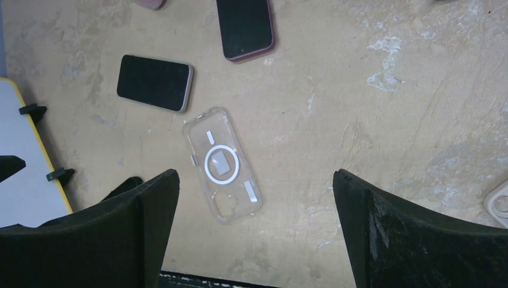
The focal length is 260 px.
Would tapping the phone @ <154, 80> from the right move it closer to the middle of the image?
no
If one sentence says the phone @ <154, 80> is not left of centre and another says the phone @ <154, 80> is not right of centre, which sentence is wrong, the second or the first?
the first
